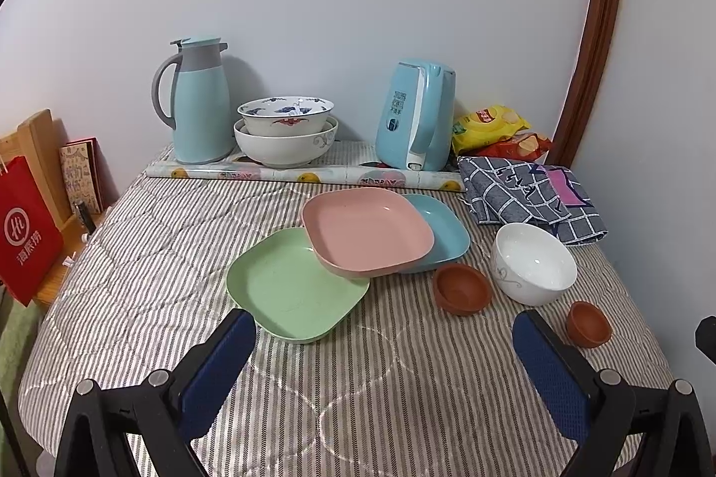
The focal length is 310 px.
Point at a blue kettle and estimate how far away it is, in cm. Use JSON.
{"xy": [417, 116], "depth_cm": 49.8}
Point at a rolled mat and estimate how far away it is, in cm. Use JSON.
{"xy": [300, 175], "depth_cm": 49.3}
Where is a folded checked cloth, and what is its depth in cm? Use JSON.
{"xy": [529, 191], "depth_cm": 51.0}
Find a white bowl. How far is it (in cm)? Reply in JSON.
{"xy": [532, 263], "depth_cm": 39.3}
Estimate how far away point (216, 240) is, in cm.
37.7
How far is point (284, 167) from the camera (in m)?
0.502
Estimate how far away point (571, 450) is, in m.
0.207
